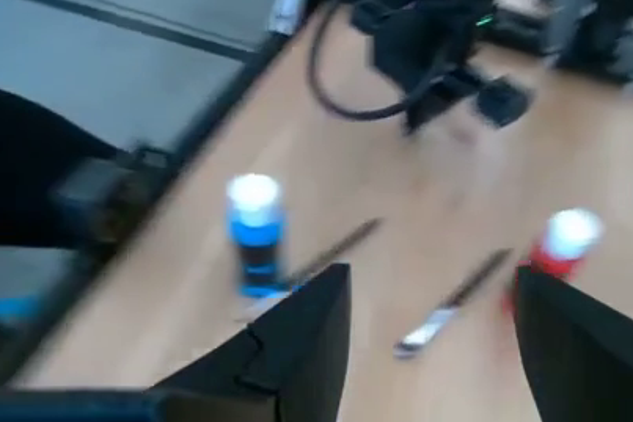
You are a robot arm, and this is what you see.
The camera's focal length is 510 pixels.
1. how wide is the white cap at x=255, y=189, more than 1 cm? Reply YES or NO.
YES
